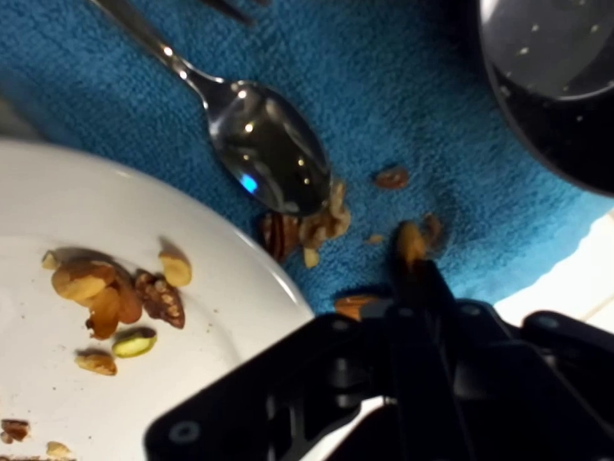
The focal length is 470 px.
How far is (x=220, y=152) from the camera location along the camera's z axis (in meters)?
0.150

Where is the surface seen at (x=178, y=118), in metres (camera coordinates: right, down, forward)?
(-0.039, -0.035, 0.147)

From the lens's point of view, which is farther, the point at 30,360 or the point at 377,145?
the point at 30,360

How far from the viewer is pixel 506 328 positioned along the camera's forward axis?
118 mm

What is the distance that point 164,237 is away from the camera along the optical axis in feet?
0.505

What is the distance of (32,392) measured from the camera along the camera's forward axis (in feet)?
0.634

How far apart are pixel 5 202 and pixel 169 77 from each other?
2.45 inches

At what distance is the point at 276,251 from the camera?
0.542ft

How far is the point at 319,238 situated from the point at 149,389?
3.89 inches

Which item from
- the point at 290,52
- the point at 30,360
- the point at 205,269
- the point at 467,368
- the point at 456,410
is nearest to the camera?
the point at 456,410

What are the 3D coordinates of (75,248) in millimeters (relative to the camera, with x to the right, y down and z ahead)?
(-77, 6, 160)

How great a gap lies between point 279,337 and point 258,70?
0.093 meters

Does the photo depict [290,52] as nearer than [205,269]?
Yes

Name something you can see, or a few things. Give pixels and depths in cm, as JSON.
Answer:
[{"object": "spoon", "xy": [271, 150], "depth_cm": 14.9}]

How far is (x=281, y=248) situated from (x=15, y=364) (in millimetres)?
114

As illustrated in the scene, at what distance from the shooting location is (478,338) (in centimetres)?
11.0

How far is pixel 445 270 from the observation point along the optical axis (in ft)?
0.564

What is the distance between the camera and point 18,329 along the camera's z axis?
0.178m
